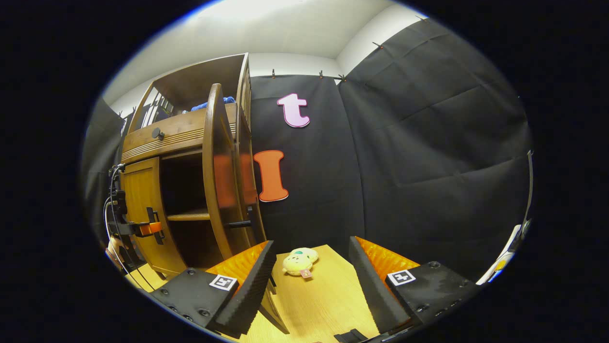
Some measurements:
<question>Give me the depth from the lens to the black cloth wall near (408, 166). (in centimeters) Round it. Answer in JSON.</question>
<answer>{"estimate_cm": 69}</answer>
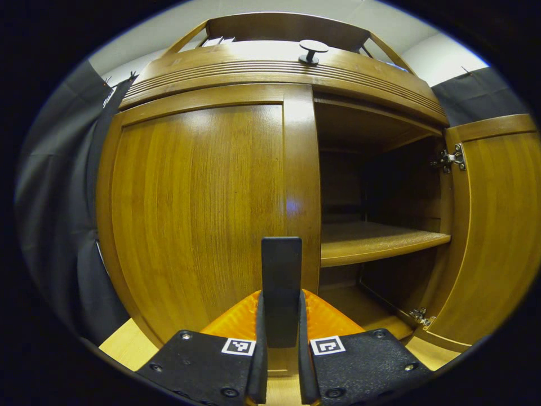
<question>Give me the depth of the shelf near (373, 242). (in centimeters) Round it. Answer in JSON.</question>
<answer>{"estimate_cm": 24}</answer>
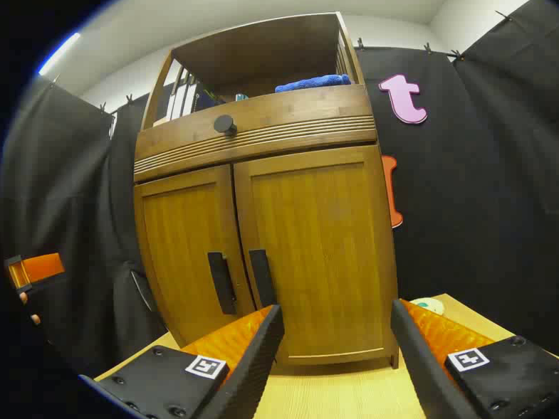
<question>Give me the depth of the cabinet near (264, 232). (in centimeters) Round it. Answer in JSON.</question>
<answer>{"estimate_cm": 42}</answer>
